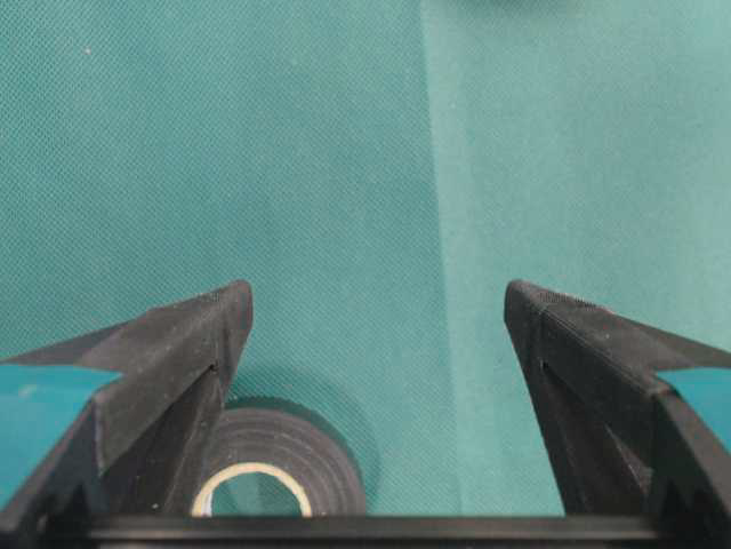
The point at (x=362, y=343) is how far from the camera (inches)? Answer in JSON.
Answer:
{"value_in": 9.4}
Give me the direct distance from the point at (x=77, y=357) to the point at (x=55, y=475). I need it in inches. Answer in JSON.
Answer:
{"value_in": 0.9}
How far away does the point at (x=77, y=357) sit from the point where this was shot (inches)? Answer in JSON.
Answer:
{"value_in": 4.4}
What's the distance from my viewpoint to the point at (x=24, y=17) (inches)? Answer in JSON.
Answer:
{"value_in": 9.2}
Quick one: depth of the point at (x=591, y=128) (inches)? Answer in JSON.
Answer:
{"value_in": 9.6}
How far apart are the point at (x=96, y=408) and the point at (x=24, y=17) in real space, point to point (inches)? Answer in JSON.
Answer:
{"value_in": 7.2}
